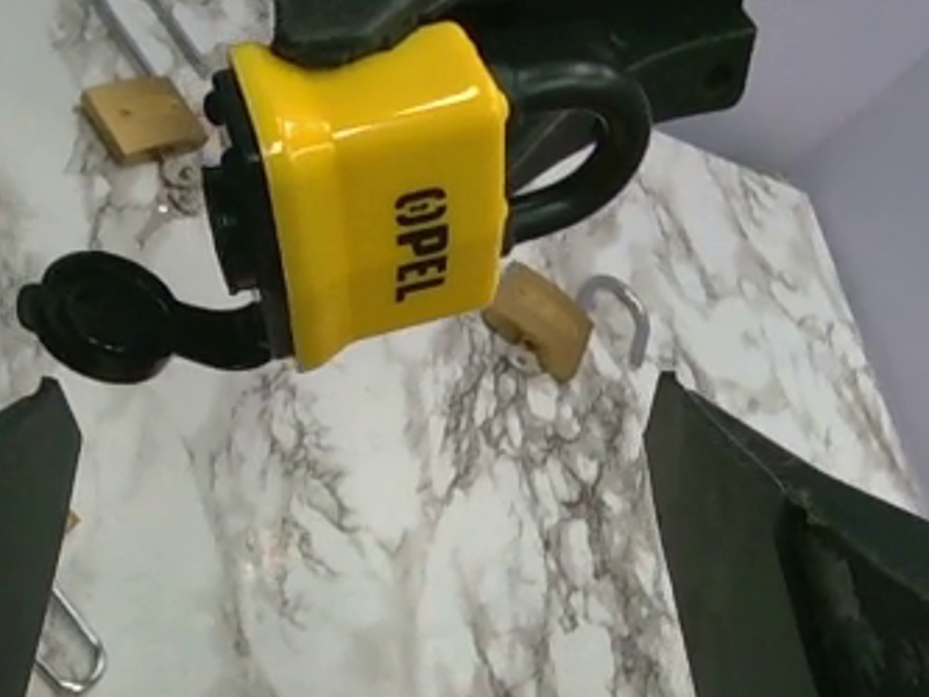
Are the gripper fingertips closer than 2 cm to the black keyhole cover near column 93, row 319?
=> No.
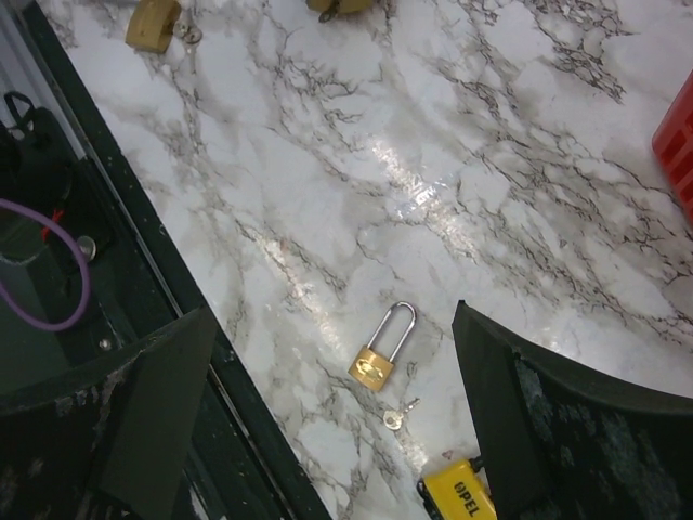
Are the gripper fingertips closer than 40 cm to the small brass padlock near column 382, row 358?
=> Yes.
